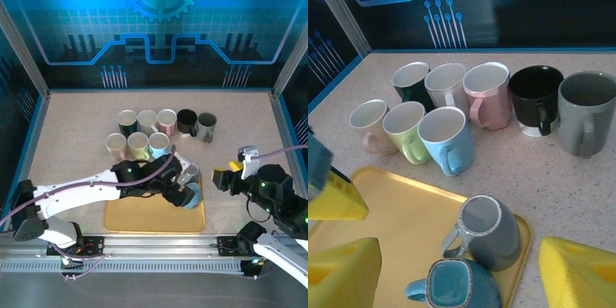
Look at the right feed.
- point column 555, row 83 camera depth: 16.7 inches
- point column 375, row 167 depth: 20.3 inches
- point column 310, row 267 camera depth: 2.7 inches
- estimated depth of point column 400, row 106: 18.7 inches
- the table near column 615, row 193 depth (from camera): 14.7 inches
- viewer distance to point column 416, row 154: 18.1 inches
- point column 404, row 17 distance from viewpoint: 30.6 inches
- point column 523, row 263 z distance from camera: 13.2 inches
